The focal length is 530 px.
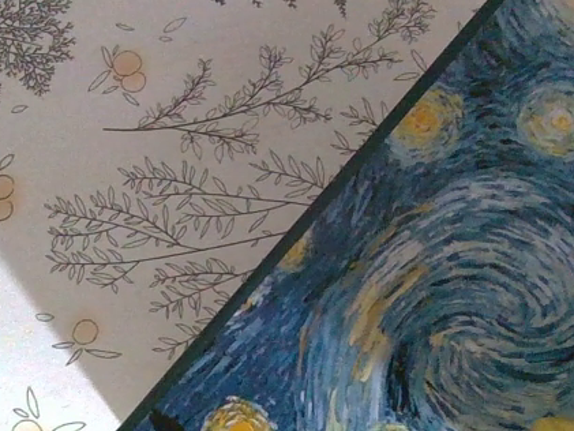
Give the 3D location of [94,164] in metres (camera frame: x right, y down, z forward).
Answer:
(-0.066, -0.018, 0.180)

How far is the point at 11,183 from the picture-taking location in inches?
6.98

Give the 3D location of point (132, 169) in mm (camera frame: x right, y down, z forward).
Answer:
(-53, -16, 180)

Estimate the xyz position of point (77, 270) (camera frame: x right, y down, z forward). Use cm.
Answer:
(-7.0, 1.8, 17.1)

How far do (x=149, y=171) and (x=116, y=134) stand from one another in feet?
0.059

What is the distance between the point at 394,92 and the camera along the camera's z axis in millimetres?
190

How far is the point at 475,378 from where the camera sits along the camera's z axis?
0.539 ft

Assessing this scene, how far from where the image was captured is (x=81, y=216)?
17.6 cm

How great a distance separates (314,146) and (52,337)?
0.108 m

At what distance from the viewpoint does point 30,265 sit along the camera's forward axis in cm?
17.1

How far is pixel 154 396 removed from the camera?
16.3 centimetres

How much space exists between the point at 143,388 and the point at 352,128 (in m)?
0.111

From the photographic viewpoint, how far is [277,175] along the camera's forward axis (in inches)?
7.14

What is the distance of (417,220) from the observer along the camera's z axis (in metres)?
0.179

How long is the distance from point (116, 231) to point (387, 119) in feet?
0.327

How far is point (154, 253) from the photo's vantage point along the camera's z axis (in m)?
0.174

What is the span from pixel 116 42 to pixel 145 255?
3.08 inches

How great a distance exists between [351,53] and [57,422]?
0.519 ft
